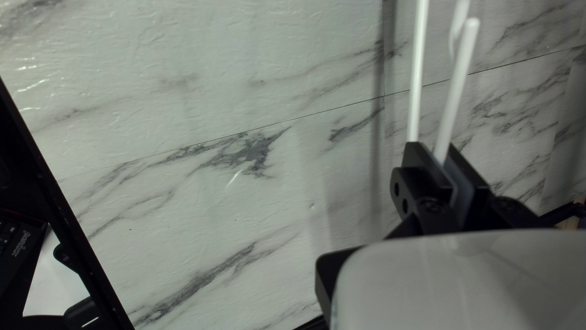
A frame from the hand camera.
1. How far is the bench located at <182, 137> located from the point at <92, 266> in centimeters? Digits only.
14
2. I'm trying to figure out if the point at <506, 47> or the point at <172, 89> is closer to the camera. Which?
point at <172, 89>
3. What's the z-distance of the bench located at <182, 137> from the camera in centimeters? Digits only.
28
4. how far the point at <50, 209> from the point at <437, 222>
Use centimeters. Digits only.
29
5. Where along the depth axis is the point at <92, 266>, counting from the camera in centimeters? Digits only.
29
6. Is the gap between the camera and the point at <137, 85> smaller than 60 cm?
Yes.
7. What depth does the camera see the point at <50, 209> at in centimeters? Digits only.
26
